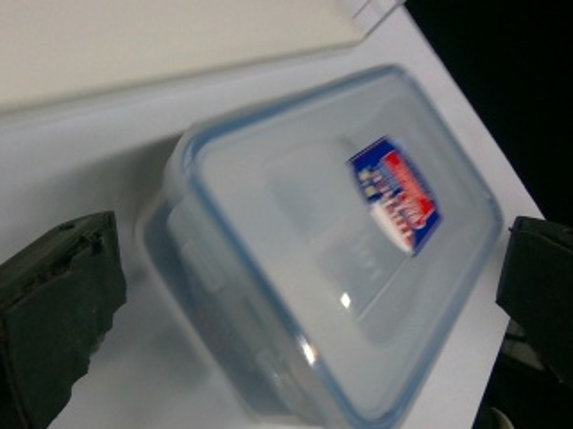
The spot at (269,92) lies at roughly 268 mm from the camera.
In the real scene, the spot at (269,195) and the spot at (394,313) are separated by 67 mm, point to point.
The straight-line distance between the spot at (95,93) and the spot at (74,40) is 26 mm.
Looking through the camera, the spot at (95,93) is about 182 mm away.
